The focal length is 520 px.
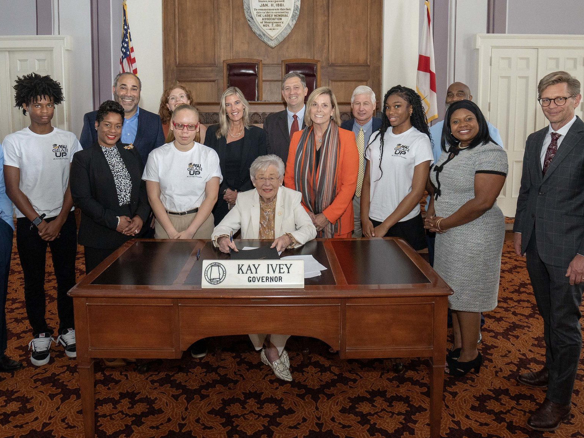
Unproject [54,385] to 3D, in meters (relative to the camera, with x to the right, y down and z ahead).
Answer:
(-1.23, 0.86, 2.61)

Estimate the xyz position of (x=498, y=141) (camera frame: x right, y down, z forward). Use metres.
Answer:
(1.35, -0.51, 3.50)

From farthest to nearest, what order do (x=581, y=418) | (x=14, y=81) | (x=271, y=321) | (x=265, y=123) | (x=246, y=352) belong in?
1. (x=14, y=81)
2. (x=265, y=123)
3. (x=246, y=352)
4. (x=581, y=418)
5. (x=271, y=321)

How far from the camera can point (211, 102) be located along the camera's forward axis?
657cm

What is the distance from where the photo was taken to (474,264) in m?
2.64

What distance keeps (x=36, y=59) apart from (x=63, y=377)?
220 inches

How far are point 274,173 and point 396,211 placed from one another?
773mm

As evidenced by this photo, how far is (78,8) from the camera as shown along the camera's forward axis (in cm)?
675

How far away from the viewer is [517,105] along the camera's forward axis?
7.26 m

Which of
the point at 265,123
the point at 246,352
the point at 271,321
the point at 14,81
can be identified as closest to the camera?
the point at 271,321

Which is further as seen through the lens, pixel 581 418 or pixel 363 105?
pixel 363 105

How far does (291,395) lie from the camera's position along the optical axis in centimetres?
257

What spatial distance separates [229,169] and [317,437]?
180 centimetres

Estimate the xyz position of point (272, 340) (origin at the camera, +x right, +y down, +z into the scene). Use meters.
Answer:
(-0.11, 0.65, 2.74)

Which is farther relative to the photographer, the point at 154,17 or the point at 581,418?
the point at 154,17

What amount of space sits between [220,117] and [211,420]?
1.93m

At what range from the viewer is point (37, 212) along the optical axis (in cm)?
282

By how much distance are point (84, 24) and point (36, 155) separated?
4786 millimetres

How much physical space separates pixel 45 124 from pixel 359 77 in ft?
17.1

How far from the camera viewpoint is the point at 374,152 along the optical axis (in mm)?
3139

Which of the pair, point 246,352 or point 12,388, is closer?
point 12,388

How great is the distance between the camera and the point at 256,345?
2.79 m

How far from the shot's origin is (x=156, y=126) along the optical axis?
136 inches
